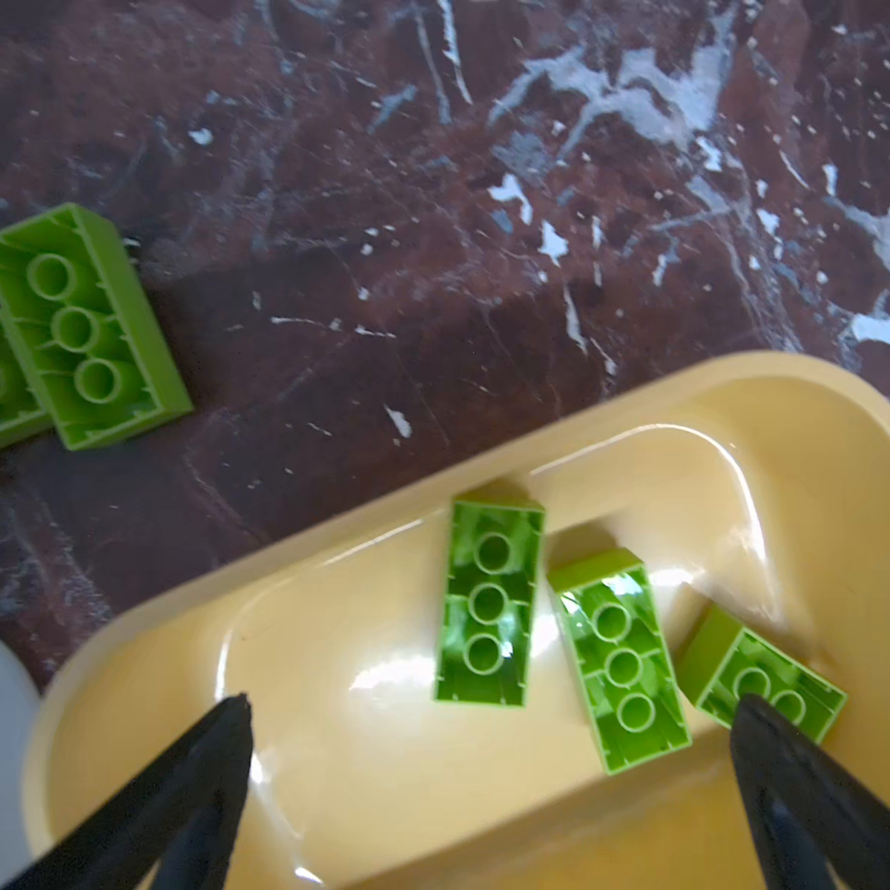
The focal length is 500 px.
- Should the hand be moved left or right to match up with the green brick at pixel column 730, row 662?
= right
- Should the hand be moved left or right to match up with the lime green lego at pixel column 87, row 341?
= left
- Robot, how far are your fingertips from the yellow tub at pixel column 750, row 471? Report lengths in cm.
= 14.1
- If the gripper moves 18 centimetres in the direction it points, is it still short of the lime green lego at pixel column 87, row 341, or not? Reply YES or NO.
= NO
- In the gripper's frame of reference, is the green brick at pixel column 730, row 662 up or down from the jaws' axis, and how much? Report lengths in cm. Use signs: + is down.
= 5.5
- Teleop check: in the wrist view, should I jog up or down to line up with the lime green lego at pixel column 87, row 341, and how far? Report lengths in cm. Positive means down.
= -4.3
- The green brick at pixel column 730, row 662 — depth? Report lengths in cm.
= 17.5
